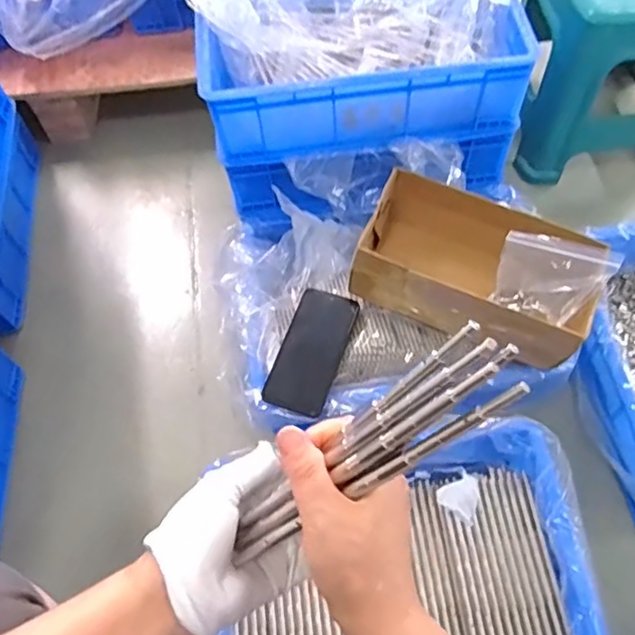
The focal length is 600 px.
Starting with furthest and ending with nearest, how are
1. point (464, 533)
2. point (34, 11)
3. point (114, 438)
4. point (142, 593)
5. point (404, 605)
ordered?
1. point (34, 11)
2. point (114, 438)
3. point (464, 533)
4. point (142, 593)
5. point (404, 605)

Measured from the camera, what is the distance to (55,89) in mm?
1075

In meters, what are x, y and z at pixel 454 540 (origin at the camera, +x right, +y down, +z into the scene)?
(0.158, 0.259, 0.670)

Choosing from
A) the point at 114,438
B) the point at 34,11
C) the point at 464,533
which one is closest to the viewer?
the point at 464,533

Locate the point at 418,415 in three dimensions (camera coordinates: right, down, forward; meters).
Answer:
(0.047, 0.046, 0.272)

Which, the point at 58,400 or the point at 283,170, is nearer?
the point at 283,170

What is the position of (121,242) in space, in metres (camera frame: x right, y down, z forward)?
(-0.332, -0.126, 1.036)

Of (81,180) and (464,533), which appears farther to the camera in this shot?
(81,180)

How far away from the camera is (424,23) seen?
784 millimetres

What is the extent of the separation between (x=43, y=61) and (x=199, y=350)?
60.9 cm

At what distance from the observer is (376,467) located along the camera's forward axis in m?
0.292

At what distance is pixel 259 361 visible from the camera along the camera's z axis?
759 mm

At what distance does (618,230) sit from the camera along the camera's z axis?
0.830 meters

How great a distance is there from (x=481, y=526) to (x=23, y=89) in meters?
1.029

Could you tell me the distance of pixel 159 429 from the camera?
2.826 feet

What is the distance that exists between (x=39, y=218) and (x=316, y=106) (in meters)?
0.578

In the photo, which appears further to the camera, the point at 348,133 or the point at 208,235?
the point at 208,235

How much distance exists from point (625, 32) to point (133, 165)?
2.721 ft

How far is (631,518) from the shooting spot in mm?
732

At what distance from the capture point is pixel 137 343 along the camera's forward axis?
93.6cm

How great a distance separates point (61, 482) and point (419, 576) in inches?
20.36

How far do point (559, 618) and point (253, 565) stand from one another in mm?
417

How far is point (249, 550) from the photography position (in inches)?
13.91
